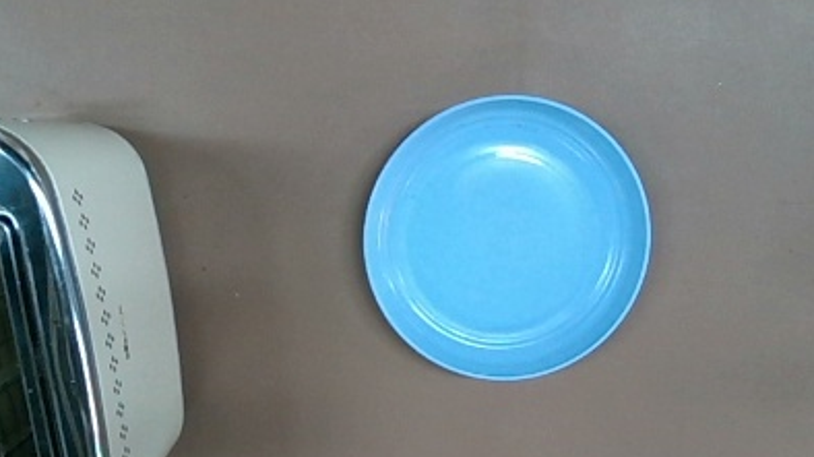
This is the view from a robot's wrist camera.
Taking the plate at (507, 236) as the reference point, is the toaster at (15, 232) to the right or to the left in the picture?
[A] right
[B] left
B
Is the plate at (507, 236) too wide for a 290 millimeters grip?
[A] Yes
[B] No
B
